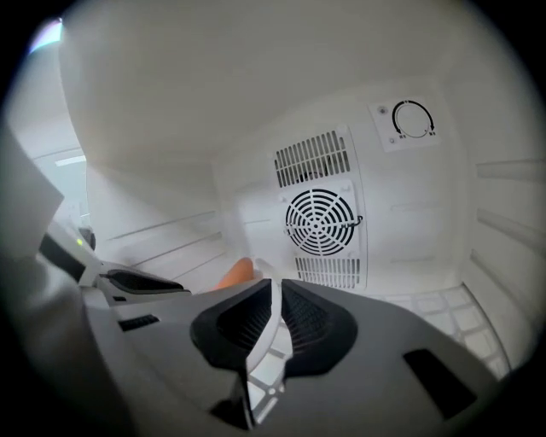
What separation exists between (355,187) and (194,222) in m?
0.226

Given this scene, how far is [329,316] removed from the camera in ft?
0.176

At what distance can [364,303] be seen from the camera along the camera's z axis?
57mm

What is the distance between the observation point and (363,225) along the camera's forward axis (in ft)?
0.401

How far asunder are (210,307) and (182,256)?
0.508ft

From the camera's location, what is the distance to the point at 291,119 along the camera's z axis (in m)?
0.130

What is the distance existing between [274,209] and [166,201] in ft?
0.516

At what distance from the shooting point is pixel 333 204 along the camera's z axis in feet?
0.419

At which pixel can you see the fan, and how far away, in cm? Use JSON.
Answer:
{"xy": [321, 221], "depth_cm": 13.8}

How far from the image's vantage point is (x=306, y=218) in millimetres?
147

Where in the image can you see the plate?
[268, 338]

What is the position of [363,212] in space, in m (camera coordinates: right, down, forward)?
(0.090, -0.005, 0.119)

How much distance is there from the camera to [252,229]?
0.687ft

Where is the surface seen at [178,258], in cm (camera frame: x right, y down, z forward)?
(-14.4, 6.1, 15.9)

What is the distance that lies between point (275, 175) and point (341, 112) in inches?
4.13

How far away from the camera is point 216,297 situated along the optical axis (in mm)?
65

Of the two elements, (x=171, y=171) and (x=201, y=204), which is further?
(x=201, y=204)

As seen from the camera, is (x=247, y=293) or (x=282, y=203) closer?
(x=247, y=293)

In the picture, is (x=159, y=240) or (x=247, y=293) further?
(x=159, y=240)
